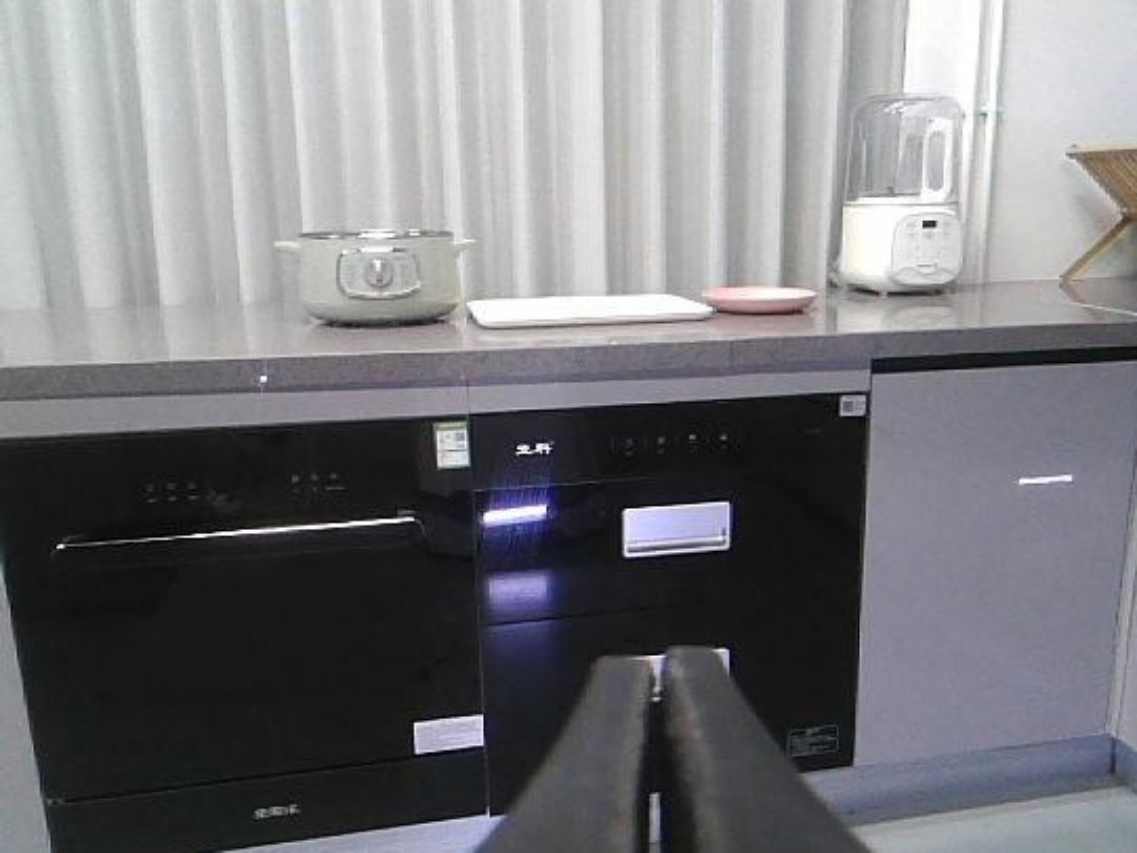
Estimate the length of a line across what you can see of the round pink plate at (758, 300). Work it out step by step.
True span ≈ 18.1 cm
Edges: (705, 300), (814, 300)
Span in the image = 814 - 705 = 109 px
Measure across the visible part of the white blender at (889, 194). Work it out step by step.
True span ≈ 22.1 cm
Edges: (845, 194), (957, 194)
Span in the image = 957 - 845 = 112 px
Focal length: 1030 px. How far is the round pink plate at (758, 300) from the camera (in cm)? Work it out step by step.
Distance from the camera = focal length * true span / span in the image = 1030 * 18.1 / 109 = 171.0 cm
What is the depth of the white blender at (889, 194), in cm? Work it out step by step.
Distance from the camera = focal length * true span / span in the image = 1030 * 22.1 / 112 = 203.2 cm
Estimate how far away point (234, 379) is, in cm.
132.9
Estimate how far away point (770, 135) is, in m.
2.029
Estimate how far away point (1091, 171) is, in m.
2.119
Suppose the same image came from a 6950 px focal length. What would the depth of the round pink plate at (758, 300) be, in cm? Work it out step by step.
Distance from the camera = focal length * true span / span in the image = 6950 * 18.1 / 109 = 1154.1 cm
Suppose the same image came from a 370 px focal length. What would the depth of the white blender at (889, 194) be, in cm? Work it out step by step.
Distance from the camera = focal length * true span / span in the image = 370 * 22.1 / 112 = 73.0 cm
